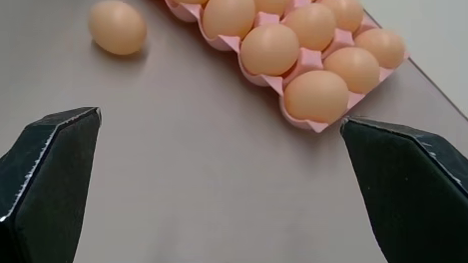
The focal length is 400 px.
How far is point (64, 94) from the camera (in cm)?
27.9
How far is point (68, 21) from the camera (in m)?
0.327
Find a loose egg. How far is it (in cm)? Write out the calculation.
Position in the image: (118, 26)
Edge pixels: (89, 28), (146, 28)
Apparent size = 146 - 89 = 57 px
Real size ≈ 4.2 cm
Depth = focal length · real size / apparent size = 400 · 4.2 / 57 = 29.5 cm
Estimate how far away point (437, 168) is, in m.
0.068
